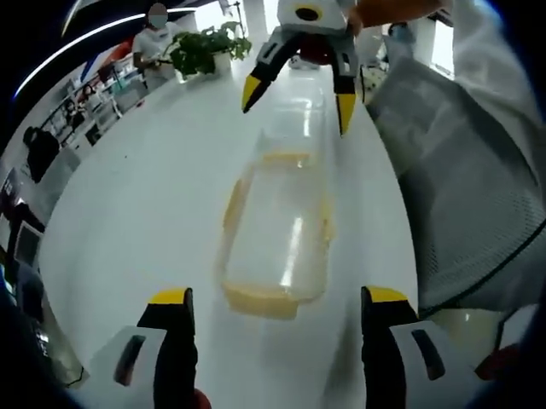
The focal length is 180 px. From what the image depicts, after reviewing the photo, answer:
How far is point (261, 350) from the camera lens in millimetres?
125

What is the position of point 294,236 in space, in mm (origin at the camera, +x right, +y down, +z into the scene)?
(18, 33, 189)

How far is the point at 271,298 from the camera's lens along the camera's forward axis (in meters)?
0.154

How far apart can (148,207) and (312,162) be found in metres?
0.261

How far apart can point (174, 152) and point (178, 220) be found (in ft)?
0.556

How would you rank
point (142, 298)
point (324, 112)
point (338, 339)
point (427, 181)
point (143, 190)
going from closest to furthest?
point (338, 339) → point (142, 298) → point (427, 181) → point (143, 190) → point (324, 112)

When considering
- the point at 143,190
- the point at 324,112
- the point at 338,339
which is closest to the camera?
the point at 338,339

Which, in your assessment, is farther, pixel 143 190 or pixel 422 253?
pixel 143 190

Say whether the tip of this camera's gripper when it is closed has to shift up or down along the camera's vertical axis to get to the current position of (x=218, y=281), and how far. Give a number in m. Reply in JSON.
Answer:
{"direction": "down", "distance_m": 0.028}

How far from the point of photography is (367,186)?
0.219 meters

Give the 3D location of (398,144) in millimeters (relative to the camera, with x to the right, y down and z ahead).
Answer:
(219, -110, 261)

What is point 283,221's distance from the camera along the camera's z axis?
0.201m

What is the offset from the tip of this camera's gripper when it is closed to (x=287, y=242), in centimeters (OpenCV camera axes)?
(1.3, -1.2, 6.2)

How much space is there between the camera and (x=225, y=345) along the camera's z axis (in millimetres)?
129

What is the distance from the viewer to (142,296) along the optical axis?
15.5cm

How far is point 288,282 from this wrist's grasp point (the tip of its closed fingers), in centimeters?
4.6

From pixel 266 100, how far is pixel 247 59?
0.817 m

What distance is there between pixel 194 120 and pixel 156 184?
207 millimetres

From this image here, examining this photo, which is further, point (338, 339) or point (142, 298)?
point (142, 298)

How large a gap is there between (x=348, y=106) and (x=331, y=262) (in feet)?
0.555

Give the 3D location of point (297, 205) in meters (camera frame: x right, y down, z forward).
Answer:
(0.023, 0.001, 0.211)

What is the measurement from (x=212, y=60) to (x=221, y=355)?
0.879 meters

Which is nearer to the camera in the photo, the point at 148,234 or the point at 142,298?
the point at 142,298

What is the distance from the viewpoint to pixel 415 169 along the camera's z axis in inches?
8.59

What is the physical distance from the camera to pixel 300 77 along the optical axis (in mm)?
504

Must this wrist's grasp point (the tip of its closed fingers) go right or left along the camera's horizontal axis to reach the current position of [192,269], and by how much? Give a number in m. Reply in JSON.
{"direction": "left", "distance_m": 0.092}

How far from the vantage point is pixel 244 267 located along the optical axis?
0.572 ft
